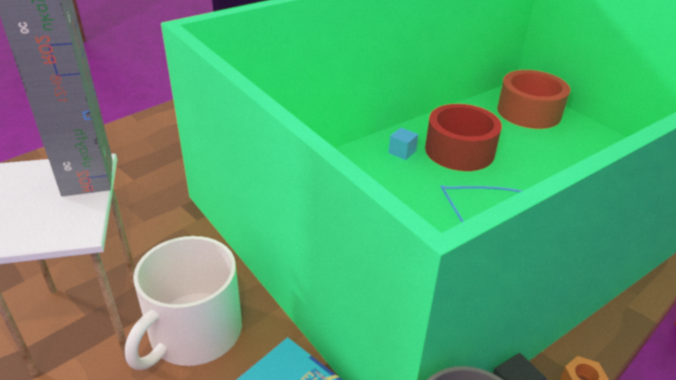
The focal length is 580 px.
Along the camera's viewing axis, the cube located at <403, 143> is 77.6 centimetres out.
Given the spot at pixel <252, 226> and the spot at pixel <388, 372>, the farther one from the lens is the spot at pixel <252, 226>.
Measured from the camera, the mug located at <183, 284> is 57.4 centimetres away.
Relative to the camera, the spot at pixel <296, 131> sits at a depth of 42.9 centimetres.
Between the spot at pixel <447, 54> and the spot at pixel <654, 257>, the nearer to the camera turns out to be the spot at pixel <654, 257>.
